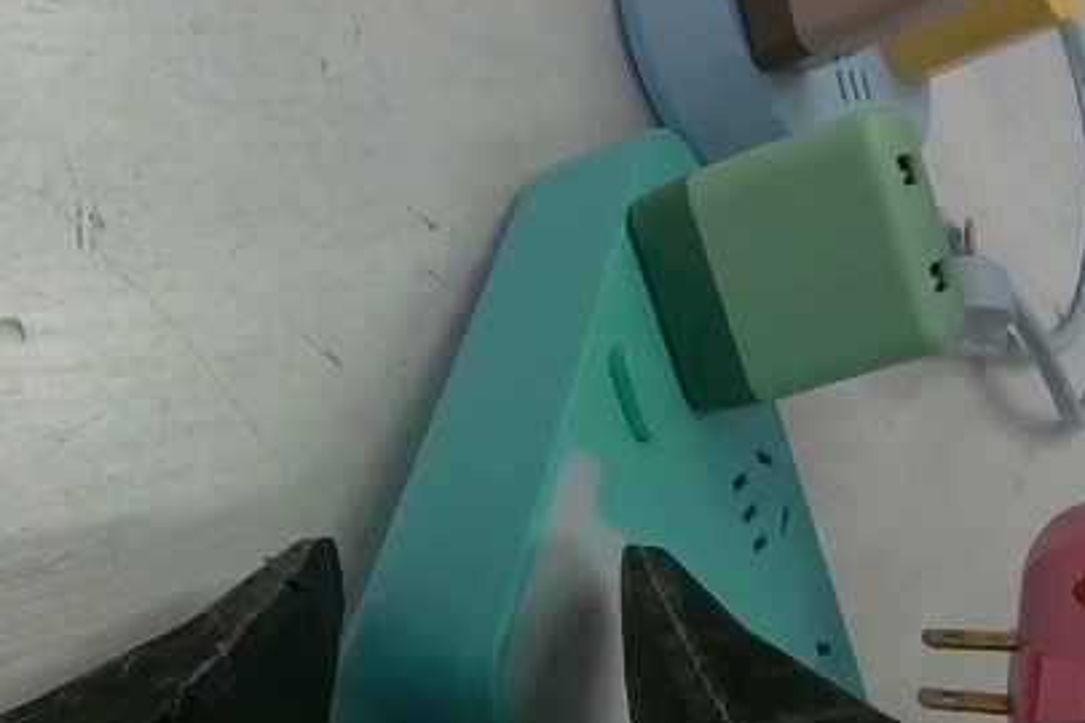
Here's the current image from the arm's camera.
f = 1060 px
**Question:** Seen from the reverse side of a transparent slide of this photo, which side of the strip is the green plug on: left or right?
**Answer:** left

**Question:** Which way must the camera pan, left or right, for the green plug to leave the frame without ever passing the middle?
**Answer:** left

